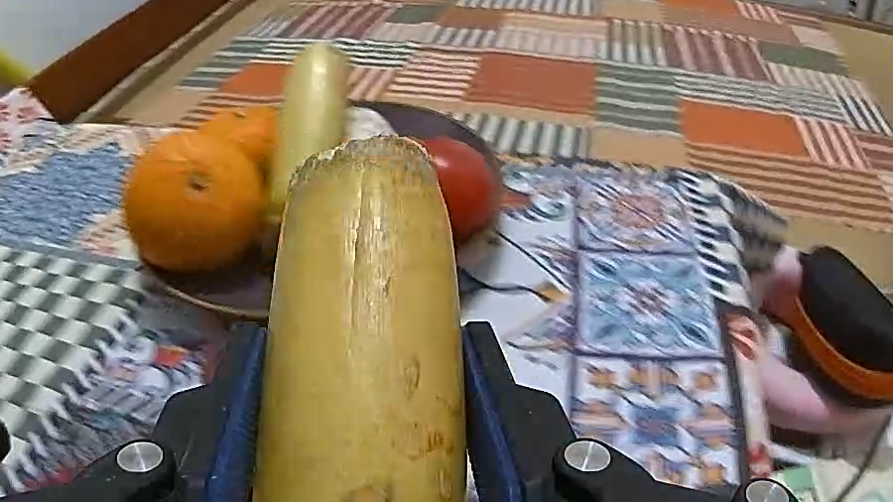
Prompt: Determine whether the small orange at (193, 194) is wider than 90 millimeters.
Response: No.

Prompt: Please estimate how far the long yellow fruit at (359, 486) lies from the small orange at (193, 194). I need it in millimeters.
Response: 198 millimeters.

